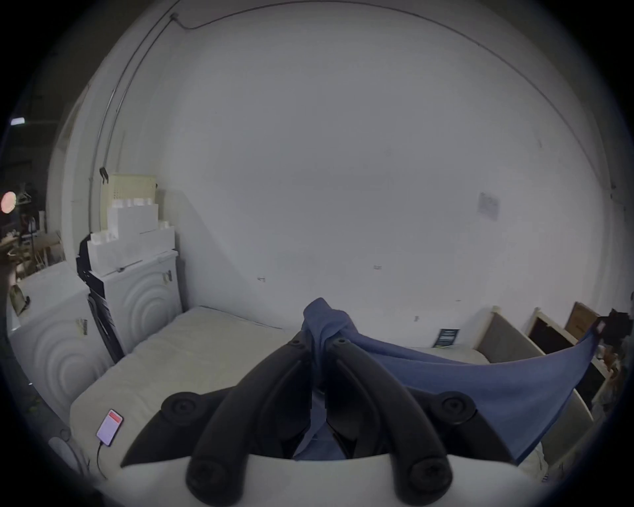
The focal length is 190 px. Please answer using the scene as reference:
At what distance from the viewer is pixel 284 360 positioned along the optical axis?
0.075 metres

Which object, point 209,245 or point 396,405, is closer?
point 396,405

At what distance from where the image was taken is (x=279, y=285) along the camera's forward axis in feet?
3.511

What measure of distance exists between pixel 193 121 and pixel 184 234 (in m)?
0.821

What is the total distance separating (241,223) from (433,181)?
43.36 inches

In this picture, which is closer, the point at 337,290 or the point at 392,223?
the point at 392,223

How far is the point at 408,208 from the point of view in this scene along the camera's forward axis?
898 millimetres

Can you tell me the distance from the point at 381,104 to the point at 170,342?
1674 mm

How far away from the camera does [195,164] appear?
97.9cm

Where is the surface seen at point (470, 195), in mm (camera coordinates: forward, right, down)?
(827, 899, -343)

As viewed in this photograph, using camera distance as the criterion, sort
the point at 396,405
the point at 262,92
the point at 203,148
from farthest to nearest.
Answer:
the point at 203,148 → the point at 262,92 → the point at 396,405

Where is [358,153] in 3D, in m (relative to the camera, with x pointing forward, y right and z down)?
(0.870, 0.213, -0.524)

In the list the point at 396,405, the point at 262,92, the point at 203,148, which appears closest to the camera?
the point at 396,405

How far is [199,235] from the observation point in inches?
42.37

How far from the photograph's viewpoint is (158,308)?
85.3 cm

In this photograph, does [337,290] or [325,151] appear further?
[337,290]

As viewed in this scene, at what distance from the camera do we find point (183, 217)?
1066mm

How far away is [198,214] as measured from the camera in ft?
3.430

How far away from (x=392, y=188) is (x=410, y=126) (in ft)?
1.301

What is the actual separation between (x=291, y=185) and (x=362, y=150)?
0.418 m

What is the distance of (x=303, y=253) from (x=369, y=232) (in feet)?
1.219

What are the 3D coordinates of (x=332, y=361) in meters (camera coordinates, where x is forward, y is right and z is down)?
(0.081, 0.007, 0.052)

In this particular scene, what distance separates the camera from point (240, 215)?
3.326 feet
